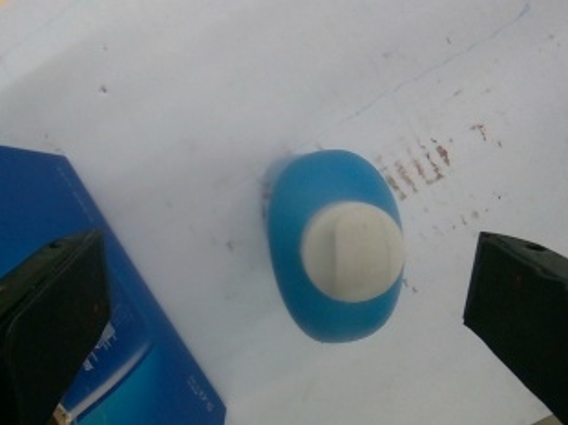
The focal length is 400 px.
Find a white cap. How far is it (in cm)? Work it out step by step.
Location: (353, 248)
Endpoints: (302, 252), (404, 252)
Size in the image = 404 - 302 = 102 px
Actual size ≈ 3.2 cm
Distance = focal length · actual size / size in the image = 400 · 3.2 / 102 = 12.5 cm
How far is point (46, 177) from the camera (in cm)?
26.1
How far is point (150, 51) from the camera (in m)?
0.305
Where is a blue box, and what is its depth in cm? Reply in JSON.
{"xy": [6, 194], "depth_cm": 20.8}
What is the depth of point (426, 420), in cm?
34.6
